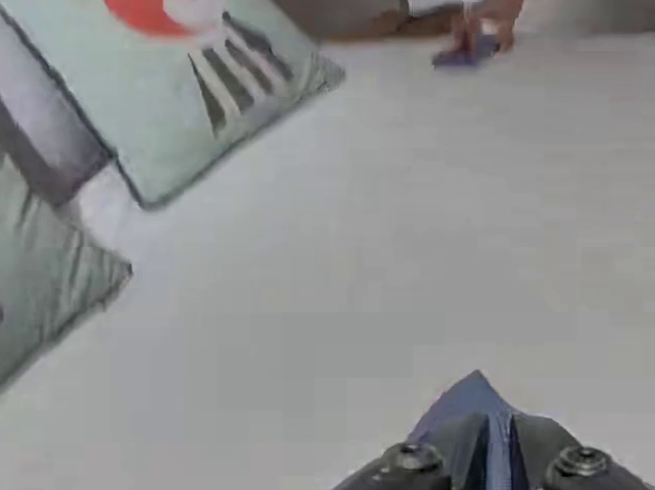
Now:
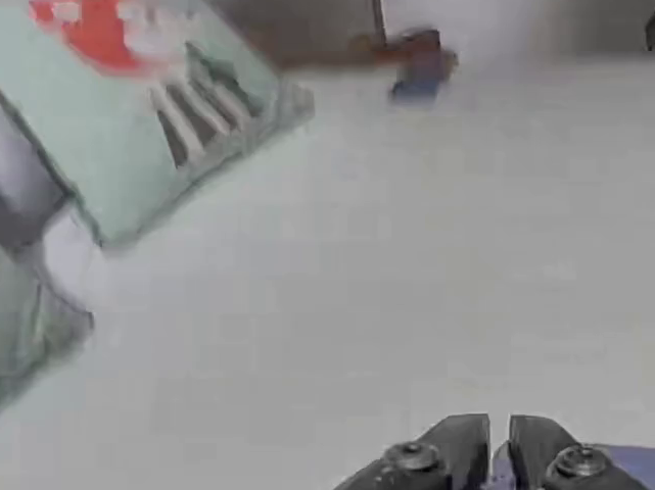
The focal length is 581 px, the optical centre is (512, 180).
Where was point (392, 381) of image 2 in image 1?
[430, 330]
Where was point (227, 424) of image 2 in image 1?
[269, 369]
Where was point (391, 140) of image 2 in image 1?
[420, 112]
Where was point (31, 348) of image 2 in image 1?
[71, 300]
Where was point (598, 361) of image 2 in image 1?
[625, 316]
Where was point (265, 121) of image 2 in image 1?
[297, 89]
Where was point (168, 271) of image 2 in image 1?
[206, 228]
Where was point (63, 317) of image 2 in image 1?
[104, 271]
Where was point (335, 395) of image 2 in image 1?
[375, 343]
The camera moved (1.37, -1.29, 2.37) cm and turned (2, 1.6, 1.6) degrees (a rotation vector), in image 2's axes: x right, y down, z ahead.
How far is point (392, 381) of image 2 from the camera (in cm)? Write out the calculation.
Match in image 1: (430, 330)
Lens distortion: too large to triangulate
Depth ≈ 36.0 cm
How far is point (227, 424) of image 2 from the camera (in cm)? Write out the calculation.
Match in image 1: (269, 369)
Lens distortion: too large to triangulate
Depth ≈ 32.8 cm
